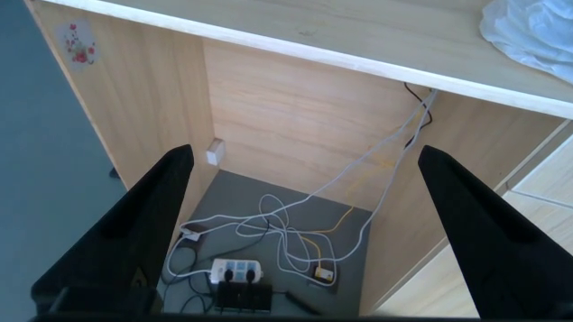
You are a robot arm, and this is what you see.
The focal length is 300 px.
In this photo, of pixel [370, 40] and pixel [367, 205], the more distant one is pixel [367, 205].
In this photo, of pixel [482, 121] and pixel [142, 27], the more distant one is pixel [142, 27].
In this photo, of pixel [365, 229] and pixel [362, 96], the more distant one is pixel [365, 229].
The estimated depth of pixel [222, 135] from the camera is 1.171 m.
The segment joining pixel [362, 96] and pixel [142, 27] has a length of 0.596 m.
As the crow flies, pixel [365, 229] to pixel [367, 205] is 0.099 m.
